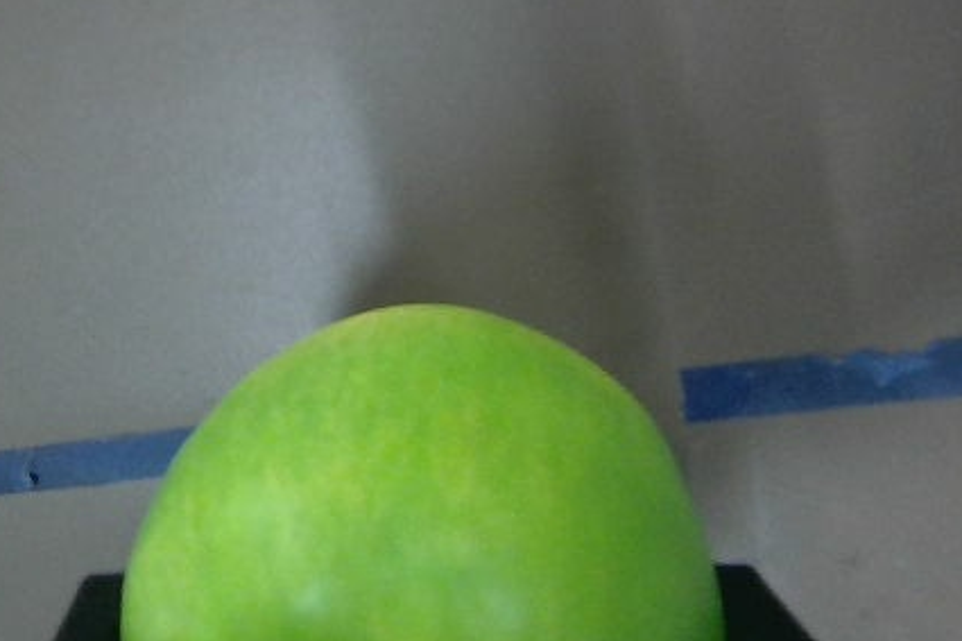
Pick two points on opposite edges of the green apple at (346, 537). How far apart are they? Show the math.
Actual span ≈ 7.5 cm
Edges: (139, 537), (702, 537)
Apparent span = 702 − 139 = 563 px
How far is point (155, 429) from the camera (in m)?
0.209
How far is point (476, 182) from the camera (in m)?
0.178
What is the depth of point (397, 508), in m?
0.125
